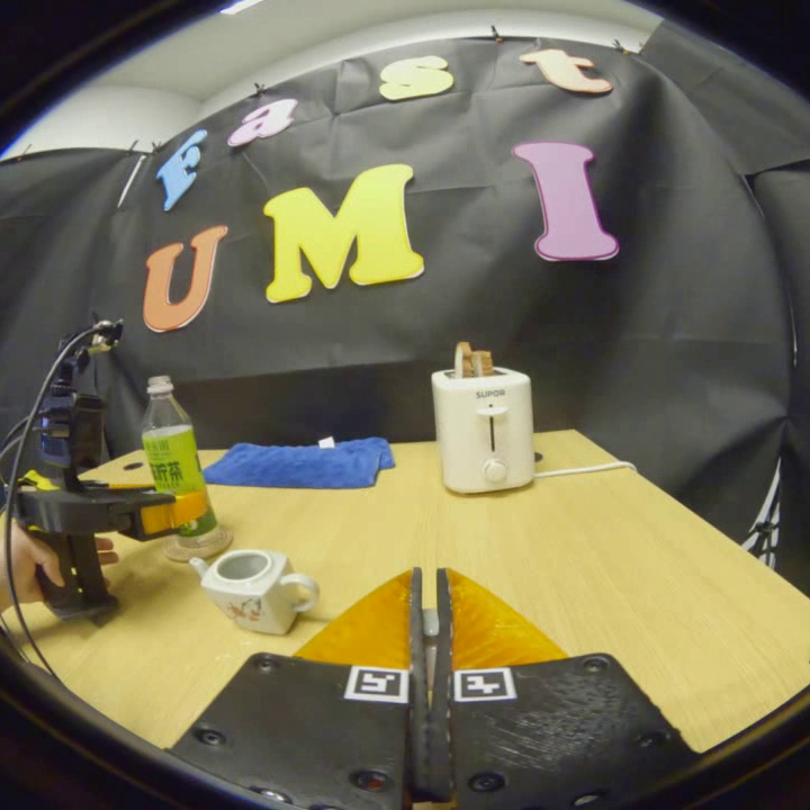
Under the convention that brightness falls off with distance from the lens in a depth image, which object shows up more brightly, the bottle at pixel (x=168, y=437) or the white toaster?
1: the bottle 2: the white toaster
1
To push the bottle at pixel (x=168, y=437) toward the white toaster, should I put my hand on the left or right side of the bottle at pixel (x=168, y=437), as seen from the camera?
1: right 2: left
2
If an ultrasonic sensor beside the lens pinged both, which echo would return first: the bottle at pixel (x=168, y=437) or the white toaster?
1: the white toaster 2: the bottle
2
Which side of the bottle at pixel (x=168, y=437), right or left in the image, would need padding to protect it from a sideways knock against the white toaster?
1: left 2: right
2
